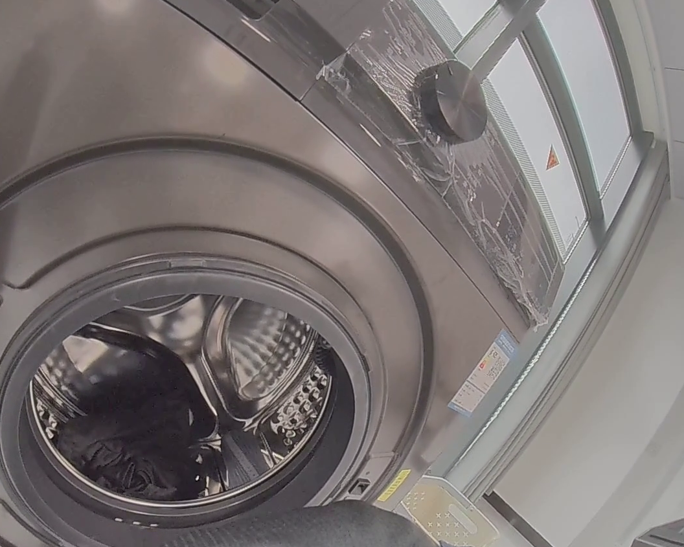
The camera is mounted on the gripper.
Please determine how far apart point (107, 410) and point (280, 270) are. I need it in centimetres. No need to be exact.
47 centimetres
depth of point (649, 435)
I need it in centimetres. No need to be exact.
149 centimetres
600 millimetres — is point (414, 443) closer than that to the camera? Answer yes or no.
Yes
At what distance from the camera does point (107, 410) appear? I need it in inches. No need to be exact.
18 inches
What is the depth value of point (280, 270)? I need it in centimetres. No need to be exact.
22 centimetres
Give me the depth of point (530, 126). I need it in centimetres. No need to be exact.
143 centimetres
